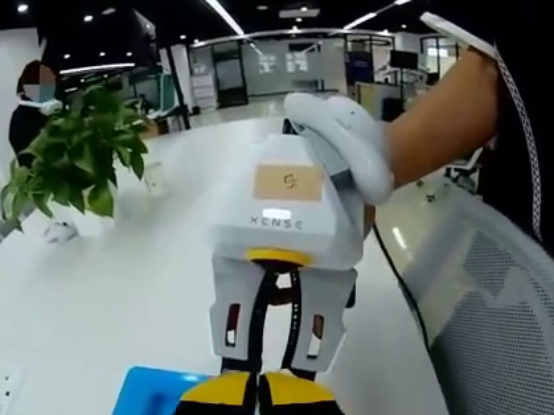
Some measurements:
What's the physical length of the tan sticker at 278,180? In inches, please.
1.0 in
